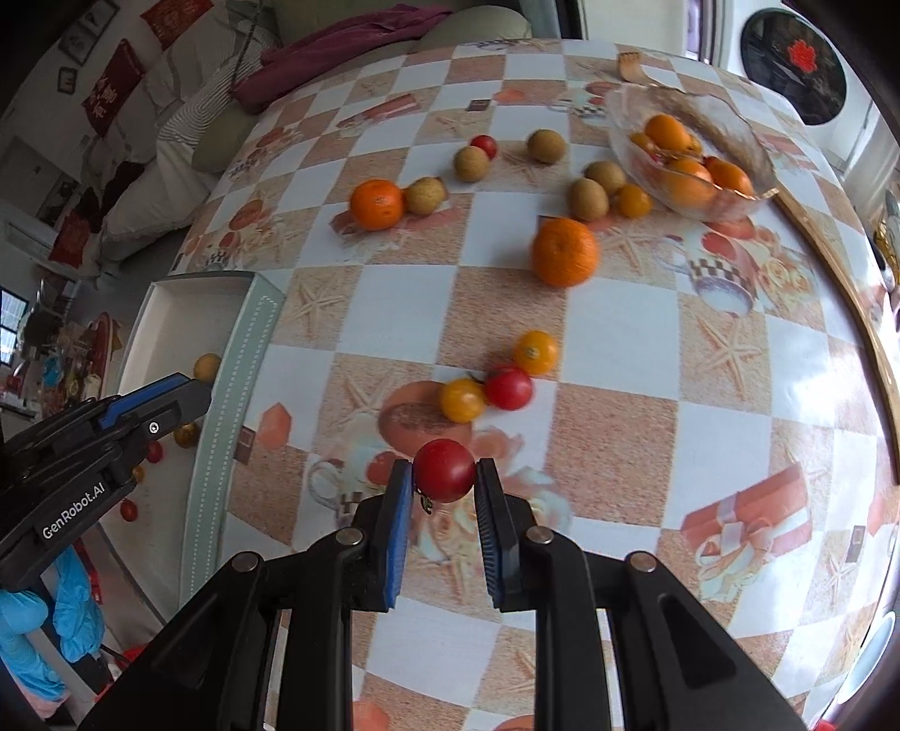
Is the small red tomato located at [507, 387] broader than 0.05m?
no
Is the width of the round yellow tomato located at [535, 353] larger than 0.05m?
no
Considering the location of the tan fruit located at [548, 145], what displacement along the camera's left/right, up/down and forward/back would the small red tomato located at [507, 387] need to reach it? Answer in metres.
0.042m right, 0.161m up, 0.032m forward
